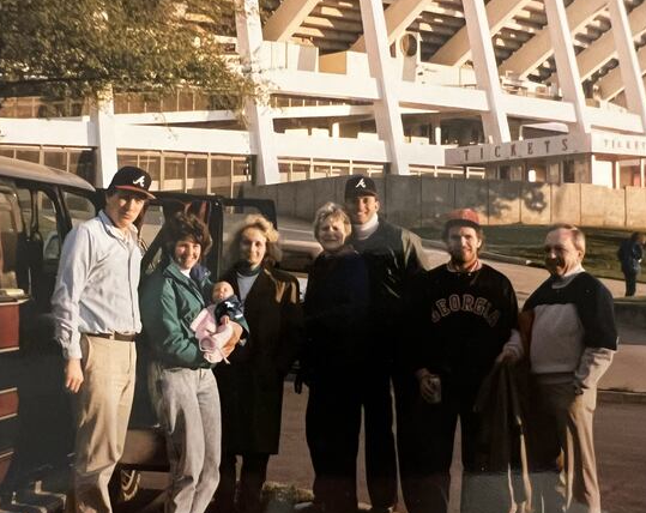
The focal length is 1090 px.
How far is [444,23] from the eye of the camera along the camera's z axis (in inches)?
160

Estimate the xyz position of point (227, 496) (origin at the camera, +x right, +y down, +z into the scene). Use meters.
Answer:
(-0.35, 0.89, 4.01)

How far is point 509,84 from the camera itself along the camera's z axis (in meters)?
4.17

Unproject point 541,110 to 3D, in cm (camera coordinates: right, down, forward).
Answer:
(82, -54, 406)

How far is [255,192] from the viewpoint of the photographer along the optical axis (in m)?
3.85

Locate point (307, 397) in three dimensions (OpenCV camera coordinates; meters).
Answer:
(-0.06, 0.53, 4.12)

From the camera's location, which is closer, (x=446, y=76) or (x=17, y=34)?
(x=17, y=34)

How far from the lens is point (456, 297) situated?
3.92 metres

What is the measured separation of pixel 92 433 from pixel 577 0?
2401 mm

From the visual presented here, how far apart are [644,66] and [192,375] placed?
6.46ft

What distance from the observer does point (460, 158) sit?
12.9ft

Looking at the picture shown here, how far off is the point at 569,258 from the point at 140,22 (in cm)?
167

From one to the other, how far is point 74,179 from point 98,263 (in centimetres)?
32

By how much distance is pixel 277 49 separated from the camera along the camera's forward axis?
3922mm

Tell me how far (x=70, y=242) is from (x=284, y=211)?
75cm

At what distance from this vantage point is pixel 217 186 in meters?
3.79

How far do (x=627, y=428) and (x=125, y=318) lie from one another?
5.78ft

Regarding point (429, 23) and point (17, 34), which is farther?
point (429, 23)

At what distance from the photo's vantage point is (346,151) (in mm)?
4004

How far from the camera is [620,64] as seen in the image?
4.00m
